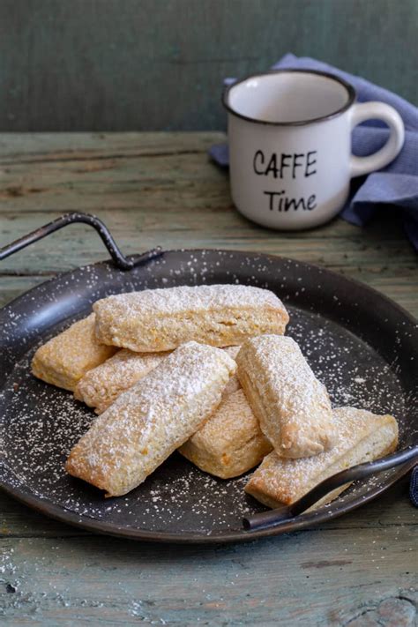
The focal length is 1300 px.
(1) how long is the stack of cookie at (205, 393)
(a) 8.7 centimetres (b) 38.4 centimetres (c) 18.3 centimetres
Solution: c
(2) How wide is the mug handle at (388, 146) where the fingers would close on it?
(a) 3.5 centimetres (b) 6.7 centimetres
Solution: a
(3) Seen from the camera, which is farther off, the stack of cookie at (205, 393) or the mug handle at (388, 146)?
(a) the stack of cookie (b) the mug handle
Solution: b
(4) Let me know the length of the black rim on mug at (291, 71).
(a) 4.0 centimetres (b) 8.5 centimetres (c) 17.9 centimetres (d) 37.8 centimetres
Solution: b
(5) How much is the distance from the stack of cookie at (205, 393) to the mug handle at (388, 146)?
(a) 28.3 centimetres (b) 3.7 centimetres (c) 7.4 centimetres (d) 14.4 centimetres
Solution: a
